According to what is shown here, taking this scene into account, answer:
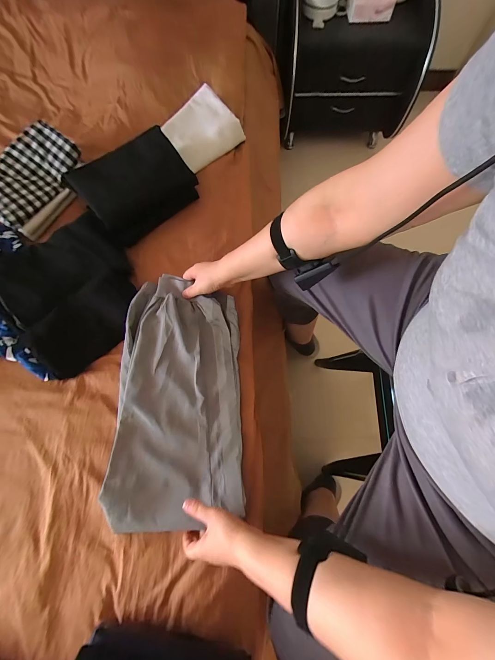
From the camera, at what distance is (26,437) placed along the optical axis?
0.52 m

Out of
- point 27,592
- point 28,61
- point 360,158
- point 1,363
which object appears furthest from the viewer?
point 360,158

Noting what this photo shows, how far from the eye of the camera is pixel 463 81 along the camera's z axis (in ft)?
0.66

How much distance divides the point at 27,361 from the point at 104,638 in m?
0.48

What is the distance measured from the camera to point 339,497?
803mm

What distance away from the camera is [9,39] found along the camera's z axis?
0.78 m

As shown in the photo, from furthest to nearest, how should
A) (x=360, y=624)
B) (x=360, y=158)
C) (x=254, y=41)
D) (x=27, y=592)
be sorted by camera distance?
(x=360, y=158) → (x=254, y=41) → (x=27, y=592) → (x=360, y=624)

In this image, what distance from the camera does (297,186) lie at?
1.54 meters

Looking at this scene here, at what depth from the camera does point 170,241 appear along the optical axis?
0.65 m

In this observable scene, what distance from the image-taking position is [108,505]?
1.502 feet

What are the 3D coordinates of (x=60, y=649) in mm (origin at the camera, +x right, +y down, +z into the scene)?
(-289, 493, 422)

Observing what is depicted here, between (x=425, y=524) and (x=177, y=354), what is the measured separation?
46.9cm

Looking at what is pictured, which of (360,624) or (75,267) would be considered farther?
(75,267)

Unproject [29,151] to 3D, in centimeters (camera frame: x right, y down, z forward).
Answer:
(-52.3, -43.0, 65.6)

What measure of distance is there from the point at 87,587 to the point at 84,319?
0.46m

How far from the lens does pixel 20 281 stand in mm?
571

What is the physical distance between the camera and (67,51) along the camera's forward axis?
78.7 cm

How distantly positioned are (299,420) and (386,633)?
2.298 feet

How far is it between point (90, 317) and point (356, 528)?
0.60m

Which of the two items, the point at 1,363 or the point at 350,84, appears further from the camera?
the point at 350,84

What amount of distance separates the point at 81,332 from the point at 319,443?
0.77 m

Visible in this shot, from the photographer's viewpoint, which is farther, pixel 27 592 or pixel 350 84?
pixel 350 84

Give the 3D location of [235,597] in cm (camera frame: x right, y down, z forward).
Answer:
(-2.0, 45.6, 46.6)
